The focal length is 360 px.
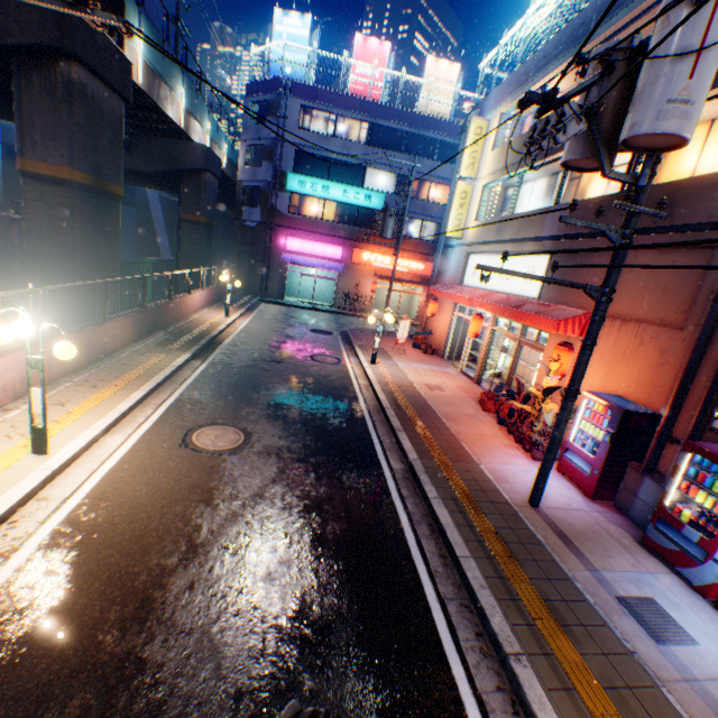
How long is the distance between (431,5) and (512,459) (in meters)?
89.8

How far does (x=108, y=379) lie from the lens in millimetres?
9117

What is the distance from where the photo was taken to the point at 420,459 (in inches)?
315

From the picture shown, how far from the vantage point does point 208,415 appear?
8.66m

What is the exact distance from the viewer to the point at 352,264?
30234 mm

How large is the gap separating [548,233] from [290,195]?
2196cm

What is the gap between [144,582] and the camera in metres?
4.32

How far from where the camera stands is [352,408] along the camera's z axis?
34.9 feet

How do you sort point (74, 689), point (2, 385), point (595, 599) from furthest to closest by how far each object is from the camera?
point (2, 385) → point (595, 599) → point (74, 689)

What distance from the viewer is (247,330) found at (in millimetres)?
18031

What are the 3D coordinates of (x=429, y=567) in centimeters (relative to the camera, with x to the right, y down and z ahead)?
(104, 309, 533)

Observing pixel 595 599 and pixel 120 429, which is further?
pixel 120 429

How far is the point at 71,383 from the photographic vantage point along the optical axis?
8578 millimetres

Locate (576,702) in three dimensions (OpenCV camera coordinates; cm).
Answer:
(222, 352, 367)

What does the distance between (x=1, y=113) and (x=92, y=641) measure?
15.0 metres

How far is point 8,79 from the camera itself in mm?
10383

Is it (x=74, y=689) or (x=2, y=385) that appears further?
(x=2, y=385)

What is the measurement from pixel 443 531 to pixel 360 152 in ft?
94.7

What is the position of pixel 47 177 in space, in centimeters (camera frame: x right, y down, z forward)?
(-904, -526, 1043)

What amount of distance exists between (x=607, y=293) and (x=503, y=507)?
13.8 ft

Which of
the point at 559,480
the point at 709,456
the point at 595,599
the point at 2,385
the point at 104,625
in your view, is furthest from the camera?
the point at 559,480

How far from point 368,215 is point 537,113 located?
25743 millimetres

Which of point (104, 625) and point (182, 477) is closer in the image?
point (104, 625)
